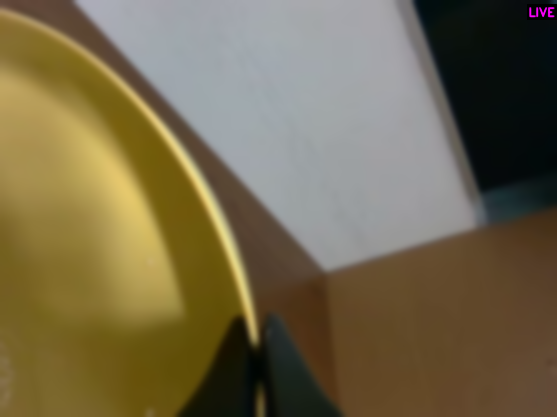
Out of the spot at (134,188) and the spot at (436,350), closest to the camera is the spot at (134,188).
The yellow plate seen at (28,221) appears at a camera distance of one hundred twenty-six millimetres.
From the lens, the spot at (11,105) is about one hundred eighteen millimetres away.
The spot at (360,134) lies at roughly six hundred seventy-one millimetres from the camera.
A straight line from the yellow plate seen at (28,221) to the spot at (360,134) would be six hundred seven millimetres long.
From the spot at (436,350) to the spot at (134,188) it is seven hundred eighty-three millimetres.
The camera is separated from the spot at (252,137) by six hundred fifty-nine millimetres.
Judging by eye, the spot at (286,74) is five hundred seventy-one millimetres from the camera.
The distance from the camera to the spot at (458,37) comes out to five hundred eighty-eight millimetres.
